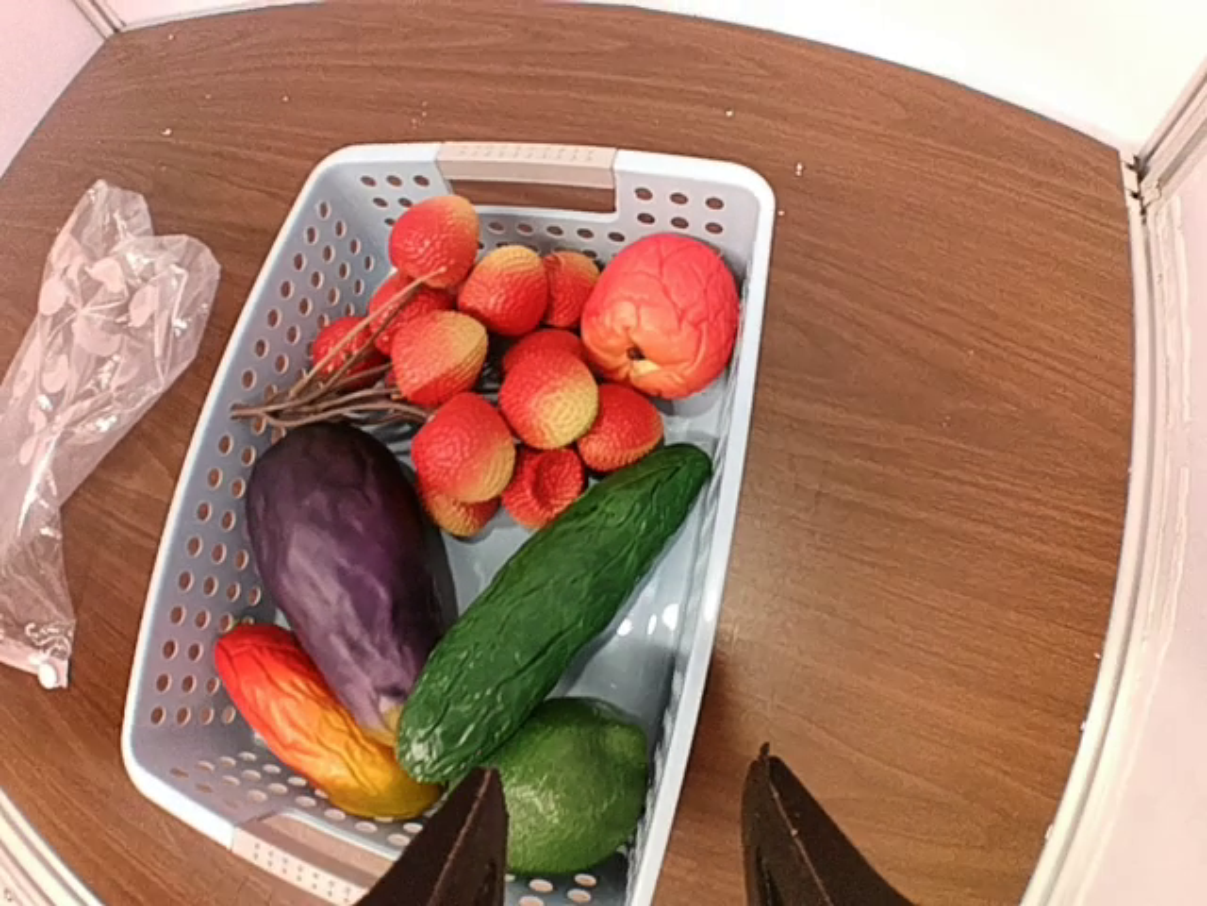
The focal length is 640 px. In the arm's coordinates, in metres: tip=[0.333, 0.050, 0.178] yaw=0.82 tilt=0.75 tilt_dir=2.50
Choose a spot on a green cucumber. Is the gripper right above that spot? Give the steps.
Green cucumber: pixel (555, 595)
Spot straight below the gripper: (657, 723)
Error right in the picture ≈ -0.034 m
Error up in the picture ≈ 0.045 m
Picture right, in the arm's axes = (cos(yaw), sin(yaw)) = (cos(0.82), sin(0.82)) = (0.682, 0.731)
Picture up, in the arm's axes = (-sin(yaw), cos(yaw)) = (-0.731, 0.682)
Move = error right × picture right + error up × picture up = -0.034 × (0.682, 0.731) + 0.045 × (-0.731, 0.682) = (-0.056, 0.006) m
New position = tip + move = (0.333, 0.050) + (-0.056, 0.006) = (0.277, 0.056) m
Length of the move = √((-0.056)² + 0.006²) = 0.056 m
Lined up (within 0.02 m)? 0.056 ≥ 0.02, so no
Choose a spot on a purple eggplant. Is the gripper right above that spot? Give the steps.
Purple eggplant: pixel (342, 533)
Spot straight below the gripper: (657, 723)
Error right in the picture ≈ -0.112 m
Error up in the picture ≈ 0.065 m
Picture right, in the arm's axes = (cos(yaw), sin(yaw)) = (cos(0.82), sin(0.82)) = (0.682, 0.731)
Picture up, in the arm's axes = (-sin(yaw), cos(yaw)) = (-0.731, 0.682)
Move = error right × picture right + error up × picture up = -0.112 × (0.682, 0.731) + 0.065 × (-0.731, 0.682) = (-0.124, -0.038) m
New position = tip + move = (0.333, 0.050) + (-0.124, -0.038) = (0.209, 0.012) m
Length of the move = √((-0.124)² + (-0.038)²) = 0.130 m
Lined up (within 0.02 m)? 0.130 ≥ 0.02, so no
